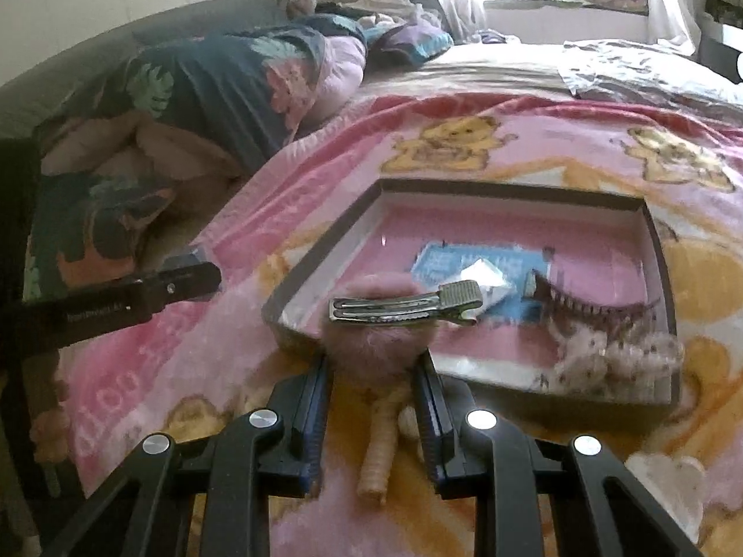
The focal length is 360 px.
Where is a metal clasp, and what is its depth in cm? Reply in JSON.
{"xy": [404, 309], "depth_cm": 10.5}
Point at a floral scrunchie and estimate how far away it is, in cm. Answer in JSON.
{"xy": [619, 350], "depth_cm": 16.8}
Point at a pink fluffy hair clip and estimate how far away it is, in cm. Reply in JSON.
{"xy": [375, 344], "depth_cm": 10.0}
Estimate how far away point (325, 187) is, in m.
0.519
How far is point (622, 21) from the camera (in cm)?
163.0
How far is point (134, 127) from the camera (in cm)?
52.6
